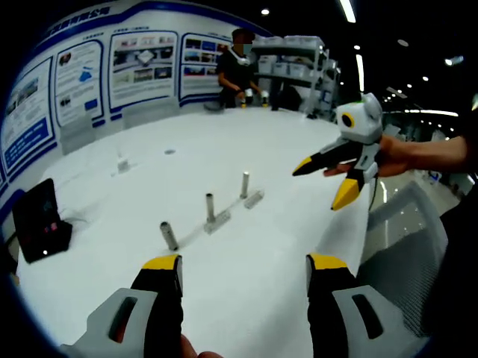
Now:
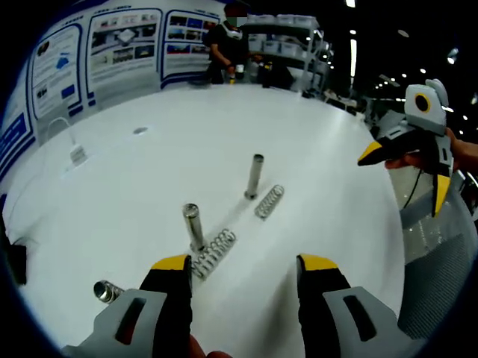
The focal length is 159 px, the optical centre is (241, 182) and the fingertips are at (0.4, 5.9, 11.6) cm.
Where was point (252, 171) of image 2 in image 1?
[243, 181]
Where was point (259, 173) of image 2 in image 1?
[247, 182]
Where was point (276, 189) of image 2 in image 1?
[259, 193]
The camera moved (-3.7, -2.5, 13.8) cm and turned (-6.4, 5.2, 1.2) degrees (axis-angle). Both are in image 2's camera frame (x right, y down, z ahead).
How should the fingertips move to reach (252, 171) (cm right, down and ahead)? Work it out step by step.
In image 1: (243, 181)
Lens distortion: small
With the camera's turn undone = (243, 181) rotated by (6.4, -5.2, -1.2) degrees = (228, 163)
Parallax in x = 228 − 252 = -24 px
Pixels from centre = 228 − 241 = -13 px
Depth = (focal length × move right − pixels from centre × move ahead) / parallax = (159 × (-3.7) − (-13) × 13.8) / (-24) = (-588.3 − (-179.4)) / (-24) = -408.9 / (-24) = 17.0 cm
Right of the camera = (x − centre x) × depth / focal length = (252 − 241) × 17.0 / 159 = 1.2 cm
Down from the camera = (y − centre y) × depth / focal length = (171 − 182) × 17.0 / 159 = -1.2 cm
From the fingertips = (right, down, depth) − fingertips = (1.2, -1.2, 17.0) − (0.4, 5.9, 11.6) = (0.8, -7.1, 5.4) cm
Between the fingers? no
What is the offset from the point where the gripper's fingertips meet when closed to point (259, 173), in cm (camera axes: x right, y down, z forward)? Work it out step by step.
In image 1: (247, 182)
Lens distortion: small
With the camera's turn undone = (247, 182) rotated by (6.4, -5.2, -1.2) degrees = (232, 164)
Parallax in x = 232 − 259 = -27 px
Pixels from centre = 232 − 241 = -9 px
Depth = (focal length × move right − pixels from centre × move ahead) / parallax = (159 × (-3.7) − (-9) × 13.8) / (-27) = (-588.3 − (-124.2)) / (-27) = -464.1 / (-27) = 17.2 cm
Right of the camera = (x − centre x) × depth / focal length = (259 − 241) × 17.2 / 159 = 1.9 cm
Down from the camera = (y − centre y) × depth / focal length = (173 − 182) × 17.2 / 159 = -1.0 cm
From the fingertips = (right, down, depth) − fingertips = (1.9, -1.0, 17.2) − (0.4, 5.9, 11.6) = (1.5, -6.9, 5.6) cm
Between the fingers? no
